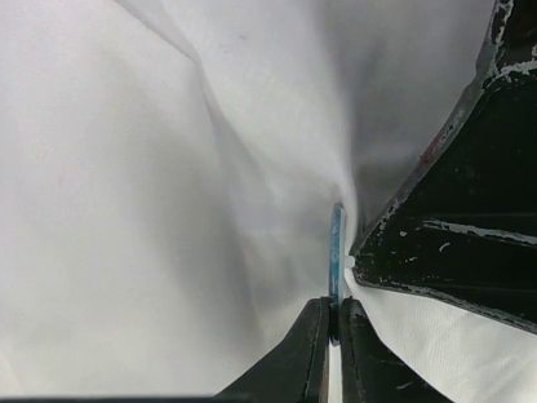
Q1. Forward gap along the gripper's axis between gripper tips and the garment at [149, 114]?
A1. Still 33 millimeters.

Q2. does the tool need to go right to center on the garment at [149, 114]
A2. no

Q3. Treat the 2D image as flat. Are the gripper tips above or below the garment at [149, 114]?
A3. The gripper tips appear below the garment at [149, 114] in the 2D image.

